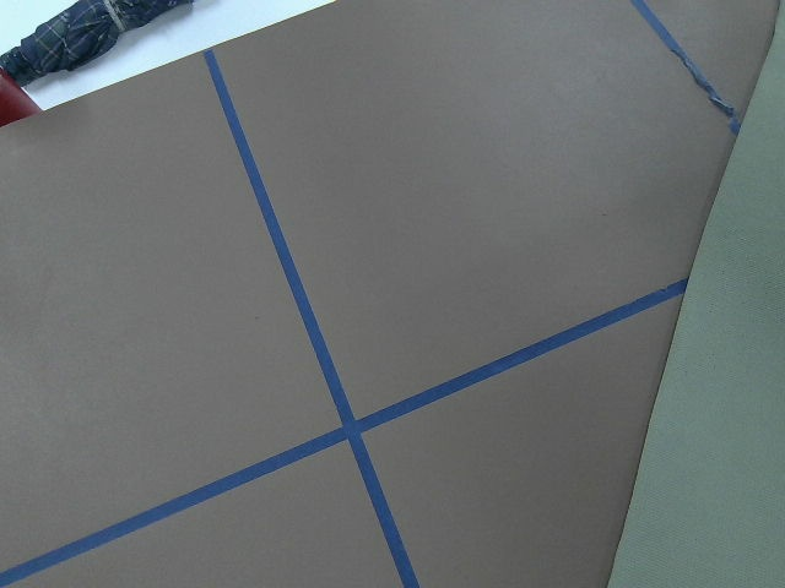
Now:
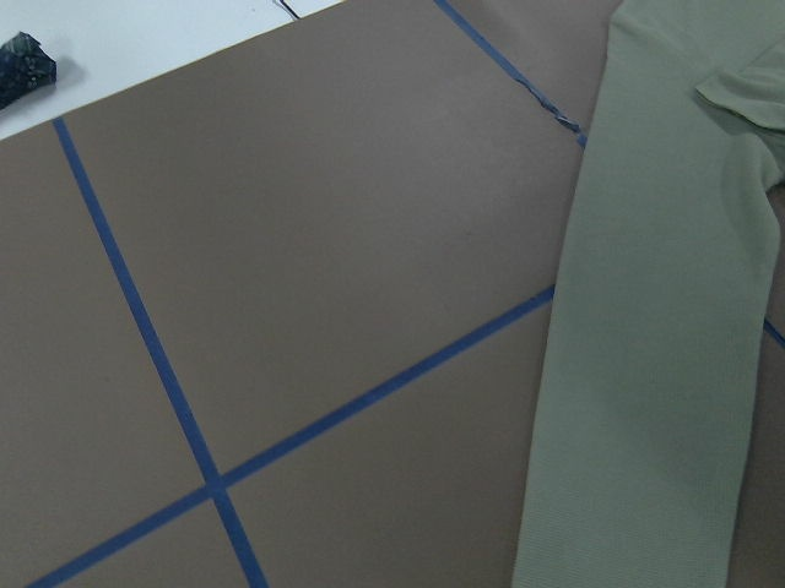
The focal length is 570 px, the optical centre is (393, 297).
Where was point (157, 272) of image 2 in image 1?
[302, 220]
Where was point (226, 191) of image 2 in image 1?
[368, 145]
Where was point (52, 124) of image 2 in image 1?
[203, 56]
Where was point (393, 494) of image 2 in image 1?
[510, 458]
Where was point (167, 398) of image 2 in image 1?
[309, 342]
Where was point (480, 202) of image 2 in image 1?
[620, 183]
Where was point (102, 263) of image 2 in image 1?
[251, 206]
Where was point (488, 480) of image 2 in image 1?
[601, 458]
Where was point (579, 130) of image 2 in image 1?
[733, 114]
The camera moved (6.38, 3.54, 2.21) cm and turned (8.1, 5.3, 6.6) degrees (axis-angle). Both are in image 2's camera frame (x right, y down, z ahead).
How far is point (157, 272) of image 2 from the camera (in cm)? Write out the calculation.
In image 1: (302, 220)
Lens distortion: small
Corrected for the turn = (302, 220) rotated by (-8.1, -5.3, -6.6) degrees = (244, 314)
Shift in x = 244 - 157 = 87 px
Pixels from centre = 244 - 393 = -149 px
Depth = (focal length × move right - pixels from centre × move ahead) / shift = (570 × 6.38 - (-149) × 2.21) / 87 = (3636.6 - (-329.29)) / 87 = 3965.89 / 87 = 45.6 cm
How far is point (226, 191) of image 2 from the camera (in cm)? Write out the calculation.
In image 1: (368, 145)
Lens distortion: small
Corrected for the turn = (368, 145) rotated by (-8.1, -5.3, -6.6) degrees = (304, 234)
Shift in x = 304 - 226 = 78 px
Pixels from centre = 304 - 393 = -89 px
Depth = (focal length × move right - pixels from centre × move ahead) / shift = (570 × 6.38 - (-89) × 2.21) / 78 = (3636.6 - (-196.69)) / 78 = 3833.29 / 78 = 49.1 cm
